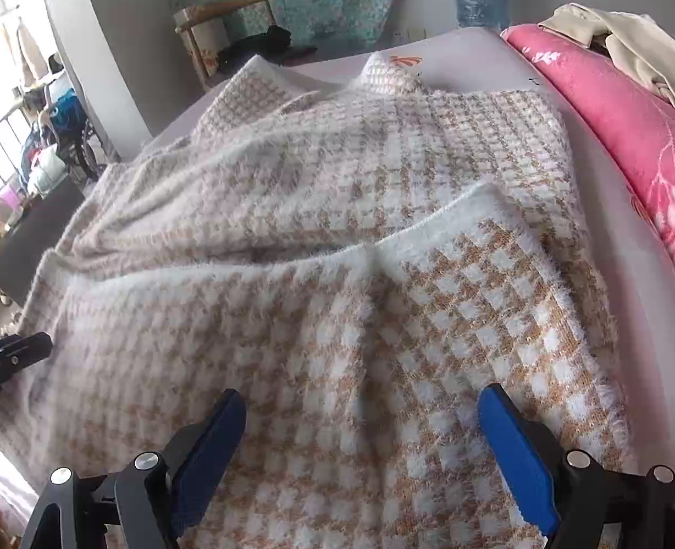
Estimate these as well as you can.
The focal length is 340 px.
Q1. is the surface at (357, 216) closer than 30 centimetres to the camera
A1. yep

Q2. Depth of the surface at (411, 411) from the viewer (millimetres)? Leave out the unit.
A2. 114

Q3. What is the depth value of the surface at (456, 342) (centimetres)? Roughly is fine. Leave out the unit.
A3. 13

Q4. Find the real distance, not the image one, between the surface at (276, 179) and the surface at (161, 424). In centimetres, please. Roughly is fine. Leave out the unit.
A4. 15

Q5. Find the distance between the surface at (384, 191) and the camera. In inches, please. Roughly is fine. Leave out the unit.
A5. 7

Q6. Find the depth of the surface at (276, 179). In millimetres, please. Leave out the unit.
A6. 200

